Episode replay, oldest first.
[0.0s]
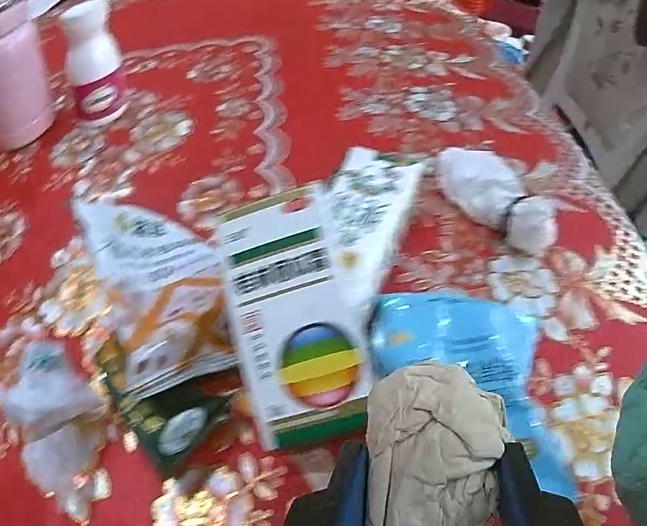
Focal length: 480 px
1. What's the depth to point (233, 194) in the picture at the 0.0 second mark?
Roughly 314 mm
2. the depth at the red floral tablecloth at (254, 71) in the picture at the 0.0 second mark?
Roughly 433 mm
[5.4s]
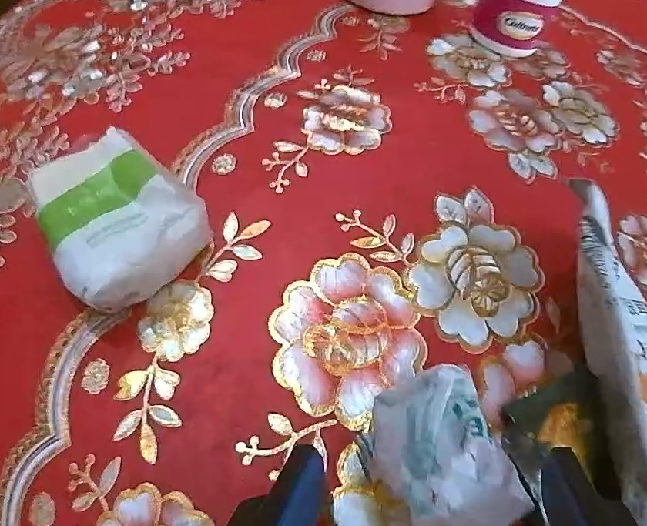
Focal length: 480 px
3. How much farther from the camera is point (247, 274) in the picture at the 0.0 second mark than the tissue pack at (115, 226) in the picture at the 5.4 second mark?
38 mm
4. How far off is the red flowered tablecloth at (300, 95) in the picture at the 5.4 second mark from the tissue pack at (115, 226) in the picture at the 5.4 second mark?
Roughly 118 mm
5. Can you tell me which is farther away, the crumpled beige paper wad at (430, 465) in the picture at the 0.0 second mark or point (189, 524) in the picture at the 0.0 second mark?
Point (189, 524) in the picture at the 0.0 second mark
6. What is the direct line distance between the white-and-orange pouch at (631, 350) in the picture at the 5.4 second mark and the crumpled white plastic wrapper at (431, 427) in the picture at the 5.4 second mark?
Roughly 63 mm
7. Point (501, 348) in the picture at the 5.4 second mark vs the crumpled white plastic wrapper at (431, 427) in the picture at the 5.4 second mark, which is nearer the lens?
The crumpled white plastic wrapper at (431, 427) in the picture at the 5.4 second mark
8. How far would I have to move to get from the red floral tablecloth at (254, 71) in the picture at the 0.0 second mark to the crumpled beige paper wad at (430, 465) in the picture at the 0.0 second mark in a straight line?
Roughly 417 mm
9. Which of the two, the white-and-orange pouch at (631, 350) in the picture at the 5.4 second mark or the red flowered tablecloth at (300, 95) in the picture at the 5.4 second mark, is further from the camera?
The red flowered tablecloth
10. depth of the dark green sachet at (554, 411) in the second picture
Roughly 132 mm
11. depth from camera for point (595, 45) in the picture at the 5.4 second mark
Roughly 317 mm
